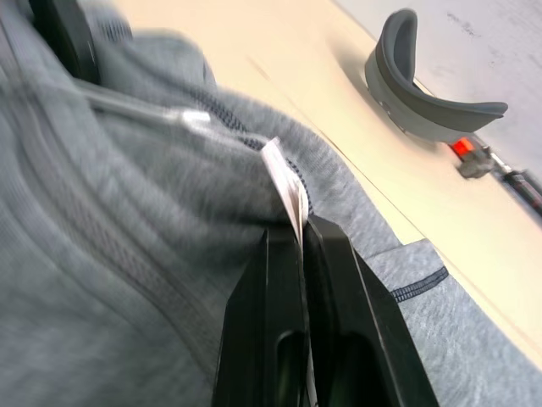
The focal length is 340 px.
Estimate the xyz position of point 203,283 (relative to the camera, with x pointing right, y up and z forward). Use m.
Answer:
(-0.017, -0.021, 0.088)

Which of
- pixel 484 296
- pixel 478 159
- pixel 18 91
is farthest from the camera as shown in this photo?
pixel 478 159

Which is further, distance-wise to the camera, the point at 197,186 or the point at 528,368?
the point at 528,368

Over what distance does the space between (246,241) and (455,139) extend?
36.0cm

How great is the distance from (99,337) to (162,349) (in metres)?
0.015

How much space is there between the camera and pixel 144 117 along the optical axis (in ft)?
0.360

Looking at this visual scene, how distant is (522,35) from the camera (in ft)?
1.582

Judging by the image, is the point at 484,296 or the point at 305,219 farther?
the point at 484,296

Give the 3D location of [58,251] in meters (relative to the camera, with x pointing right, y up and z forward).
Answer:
(-0.052, -0.012, 0.082)

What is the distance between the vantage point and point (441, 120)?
34.0cm

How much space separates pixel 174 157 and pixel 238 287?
1.99 inches

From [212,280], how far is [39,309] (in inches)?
1.61

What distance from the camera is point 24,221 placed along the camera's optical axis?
0.082 metres

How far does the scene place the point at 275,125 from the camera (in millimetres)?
119

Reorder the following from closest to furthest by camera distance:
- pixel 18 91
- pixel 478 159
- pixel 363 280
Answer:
pixel 363 280 → pixel 18 91 → pixel 478 159

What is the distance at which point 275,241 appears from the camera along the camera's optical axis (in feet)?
0.254

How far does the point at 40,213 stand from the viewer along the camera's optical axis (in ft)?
0.276

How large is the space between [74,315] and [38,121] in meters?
0.055

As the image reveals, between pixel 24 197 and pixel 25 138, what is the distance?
0.059 feet

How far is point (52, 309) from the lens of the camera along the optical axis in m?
0.078

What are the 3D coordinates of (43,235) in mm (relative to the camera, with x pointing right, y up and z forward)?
(-56, -8, 82)

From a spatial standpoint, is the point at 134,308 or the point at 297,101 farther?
the point at 297,101

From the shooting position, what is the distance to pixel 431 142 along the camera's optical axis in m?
0.412
